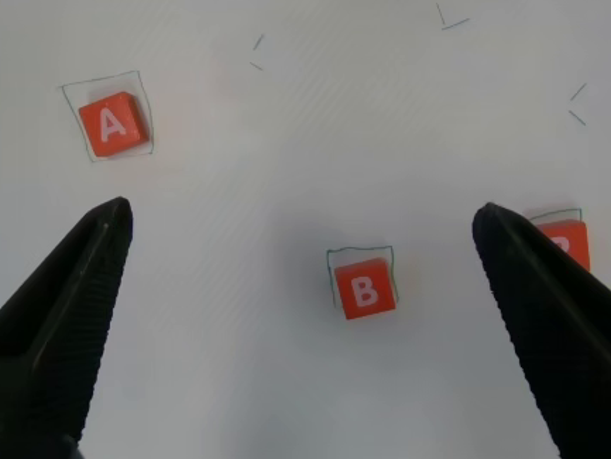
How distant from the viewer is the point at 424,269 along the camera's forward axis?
0.284 meters

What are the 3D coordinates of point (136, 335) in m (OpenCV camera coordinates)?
(-0.110, 0.068, 0.285)

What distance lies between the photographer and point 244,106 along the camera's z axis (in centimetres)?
26.9

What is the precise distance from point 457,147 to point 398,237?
0.205 feet

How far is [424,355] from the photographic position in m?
0.291

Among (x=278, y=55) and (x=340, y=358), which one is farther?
(x=340, y=358)

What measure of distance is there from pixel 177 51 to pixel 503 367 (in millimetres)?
276

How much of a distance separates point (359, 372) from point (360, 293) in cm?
5.7

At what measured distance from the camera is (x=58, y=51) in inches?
10.29

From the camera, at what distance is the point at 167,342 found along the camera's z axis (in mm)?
286

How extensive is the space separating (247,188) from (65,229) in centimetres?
11.9

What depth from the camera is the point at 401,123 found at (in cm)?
27.2

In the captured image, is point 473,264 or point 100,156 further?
point 473,264

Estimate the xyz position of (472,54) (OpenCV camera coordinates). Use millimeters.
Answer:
(94, -99, 267)

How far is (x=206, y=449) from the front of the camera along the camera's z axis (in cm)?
29.5

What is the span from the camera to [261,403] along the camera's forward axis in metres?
0.292

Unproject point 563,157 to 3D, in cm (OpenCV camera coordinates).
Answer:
(14.8, -4.2, 27.7)

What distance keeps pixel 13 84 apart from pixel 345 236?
0.734 feet

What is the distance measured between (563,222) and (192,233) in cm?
21.9

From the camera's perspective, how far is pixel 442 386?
29.3 cm
